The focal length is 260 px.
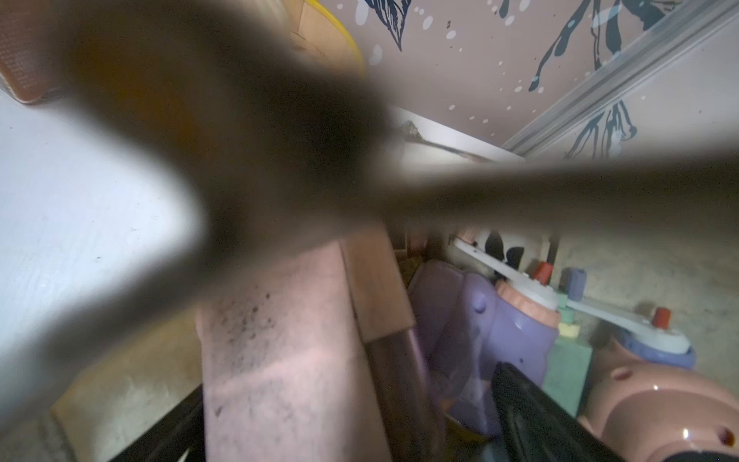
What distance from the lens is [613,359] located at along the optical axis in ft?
0.538

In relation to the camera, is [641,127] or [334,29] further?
[641,127]

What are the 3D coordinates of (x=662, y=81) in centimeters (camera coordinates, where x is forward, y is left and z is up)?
(36.4, -41.7, 19.4)

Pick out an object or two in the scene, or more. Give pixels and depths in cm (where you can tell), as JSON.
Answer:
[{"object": "white crank", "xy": [508, 276], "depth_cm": 13.8}, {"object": "purple sharpener", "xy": [480, 327], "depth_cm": 12.2}, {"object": "pink pencil sharpener", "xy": [287, 340]}]

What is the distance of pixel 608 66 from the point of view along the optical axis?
1.284ft

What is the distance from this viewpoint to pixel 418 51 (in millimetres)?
370

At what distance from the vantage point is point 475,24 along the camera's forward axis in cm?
34.3

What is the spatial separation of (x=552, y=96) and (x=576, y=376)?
0.444 meters

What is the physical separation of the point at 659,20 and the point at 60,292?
66.5cm

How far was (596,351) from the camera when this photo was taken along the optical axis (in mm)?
174

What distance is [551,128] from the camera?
0.476 metres

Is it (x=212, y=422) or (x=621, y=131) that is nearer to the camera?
(x=212, y=422)

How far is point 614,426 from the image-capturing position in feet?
0.468

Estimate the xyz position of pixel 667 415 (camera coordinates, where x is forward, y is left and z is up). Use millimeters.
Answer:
(126, -147, -85)

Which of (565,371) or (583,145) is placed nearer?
(565,371)

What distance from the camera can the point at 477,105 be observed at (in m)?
0.452

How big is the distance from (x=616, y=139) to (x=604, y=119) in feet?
0.130

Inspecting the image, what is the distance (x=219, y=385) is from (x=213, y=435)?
0.011m
